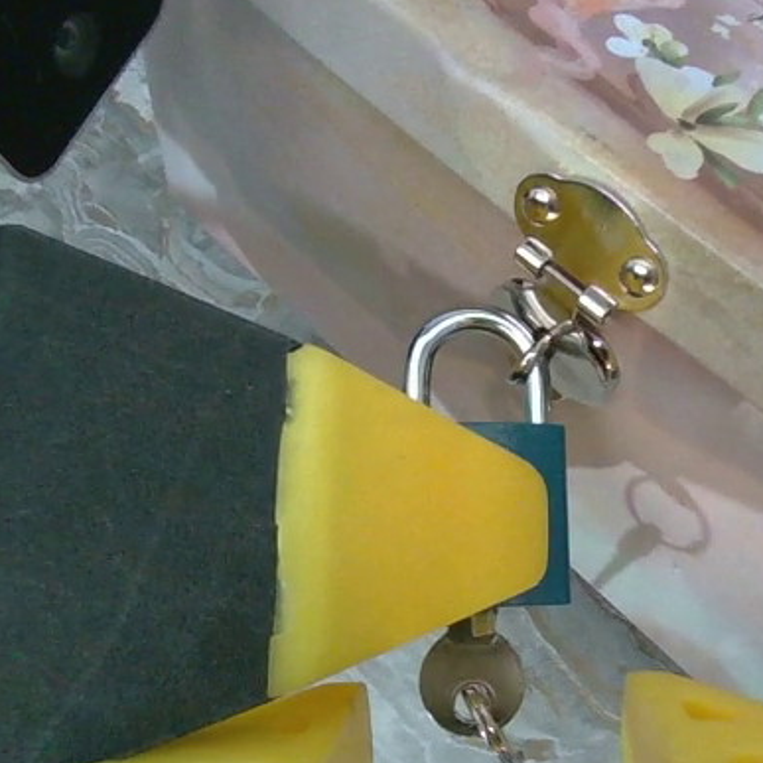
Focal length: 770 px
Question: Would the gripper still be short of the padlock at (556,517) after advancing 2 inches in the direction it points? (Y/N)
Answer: N

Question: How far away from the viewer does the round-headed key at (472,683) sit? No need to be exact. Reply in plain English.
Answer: From the lens, the round-headed key at (472,683) is about 4 inches away.

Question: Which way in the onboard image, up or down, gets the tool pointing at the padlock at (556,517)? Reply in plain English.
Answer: Aiming the end effector at the padlock at (556,517) requires, in the camera image, a move up.

